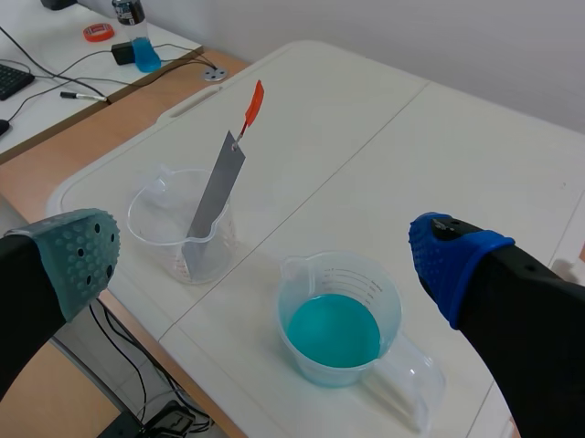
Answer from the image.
Out of pixel [477, 417] and pixel [169, 37], which one is the farther away? Reply in plain English.
Answer: That's pixel [169, 37].
Looking at this photo, what's the depth of pixel [236, 384]? Reply in plain English.
Answer: Its depth is about 31.0 cm.
How far away from the viewer does pixel [345, 231] sit? Reply in plain English.
Answer: That's 40.5 cm.
From the camera, how far is pixel [340, 326]? Reply in plain English.
Answer: Roughly 31.4 cm from the viewpoint.
Compute the depth of pixel [499, 96] in camera coordinates. Reply in plain English.
Answer: 64.4 cm from the camera.
